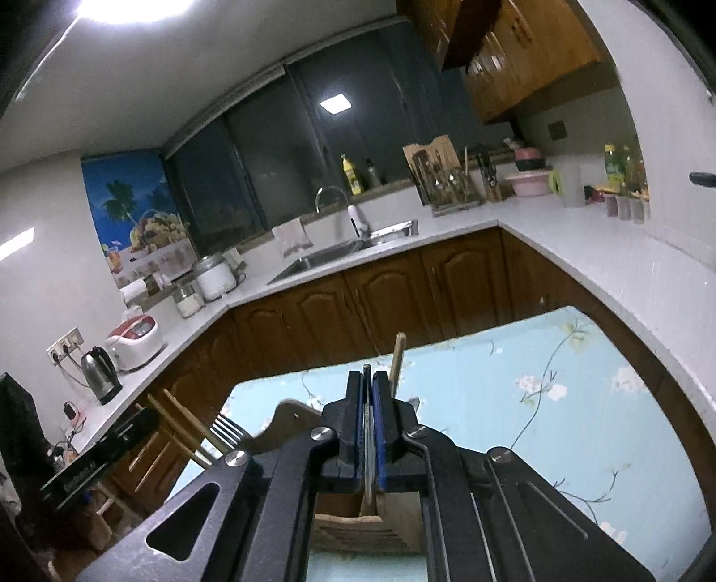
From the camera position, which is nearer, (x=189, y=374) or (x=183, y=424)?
(x=183, y=424)

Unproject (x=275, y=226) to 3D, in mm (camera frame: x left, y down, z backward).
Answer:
(647, -597, -1902)

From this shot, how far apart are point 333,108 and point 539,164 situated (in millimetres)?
1326

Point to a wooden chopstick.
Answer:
(397, 358)

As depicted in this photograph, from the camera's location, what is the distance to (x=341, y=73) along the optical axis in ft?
4.482

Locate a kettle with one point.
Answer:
[101, 374]

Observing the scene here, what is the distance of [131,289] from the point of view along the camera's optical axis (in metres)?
1.265

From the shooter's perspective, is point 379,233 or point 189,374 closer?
point 189,374

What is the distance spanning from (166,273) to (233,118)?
1.306 metres

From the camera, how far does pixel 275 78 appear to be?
1.378 metres

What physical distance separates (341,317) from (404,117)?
1.304m

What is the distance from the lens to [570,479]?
0.183 metres

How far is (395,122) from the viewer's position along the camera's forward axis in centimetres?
145.8

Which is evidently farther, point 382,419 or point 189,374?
point 189,374

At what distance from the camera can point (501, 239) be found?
1027 millimetres

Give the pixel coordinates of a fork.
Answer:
(228,432)

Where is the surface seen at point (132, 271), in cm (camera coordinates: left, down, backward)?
(158.6, -24.7, -138.6)

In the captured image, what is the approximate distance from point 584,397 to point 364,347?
115.4 centimetres

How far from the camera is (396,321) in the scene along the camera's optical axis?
4.194ft

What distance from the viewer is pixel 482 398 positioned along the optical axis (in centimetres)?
34.8
